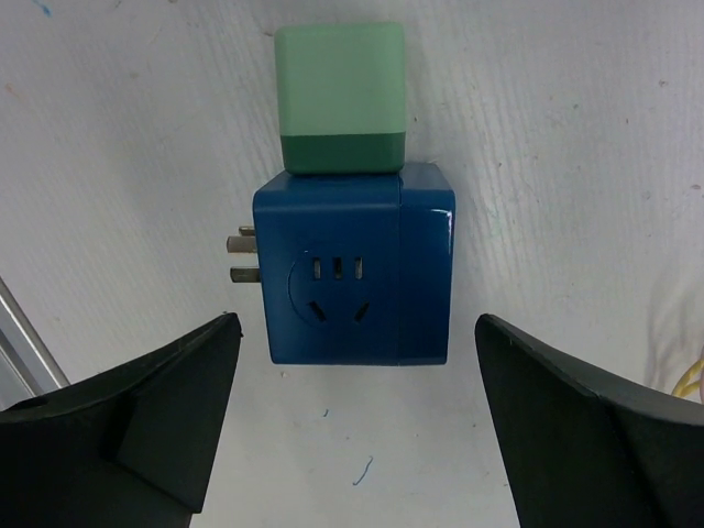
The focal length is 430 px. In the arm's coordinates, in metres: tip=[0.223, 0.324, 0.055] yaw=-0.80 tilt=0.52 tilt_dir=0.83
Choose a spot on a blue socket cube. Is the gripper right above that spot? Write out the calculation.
Blue socket cube: pixel (354, 270)
Where the gripper would land: (356, 322)
Gap right in the image ~ 0.000 m
Gap up in the image ~ 0.024 m
Image right, in the arm's axes = (cos(yaw), sin(yaw)) = (cos(-0.80), sin(-0.80)) = (0.697, -0.717)
Image up, in the arm's axes = (-sin(yaw), cos(yaw)) = (0.717, 0.697)
Move = gap right * image right + gap up * image up = 0.000 * (0.697, -0.717) + 0.024 * (0.717, 0.697) = (0.017, 0.017) m
Target = tip + move = (0.223, 0.324) + (0.017, 0.017) = (0.240, 0.341) m
Length of the move = sqrt(0.017**2 + 0.017**2) = 0.024 m
Lined up (within 0.02 m)? 0.024 >= 0.02, so no
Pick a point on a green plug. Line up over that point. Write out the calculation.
Green plug: pixel (338, 99)
Where the gripper would land: (356, 322)
Gap right in the image ~ -0.007 m
Gap up in the image ~ 0.072 m
Image right, in the arm's axes = (cos(yaw), sin(yaw)) = (cos(-0.80), sin(-0.80)) = (0.697, -0.717)
Image up, in the arm's axes = (-sin(yaw), cos(yaw)) = (0.717, 0.697)
Move = gap right * image right + gap up * image up = -0.007 * (0.697, -0.717) + 0.072 * (0.717, 0.697) = (0.047, 0.055) m
Target = tip + move = (0.223, 0.324) + (0.047, 0.055) = (0.270, 0.379) m
Length of the move = sqrt(0.047**2 + 0.055**2) = 0.072 m
Lined up already (within 0.02 m)? 0.072 >= 0.02, so no
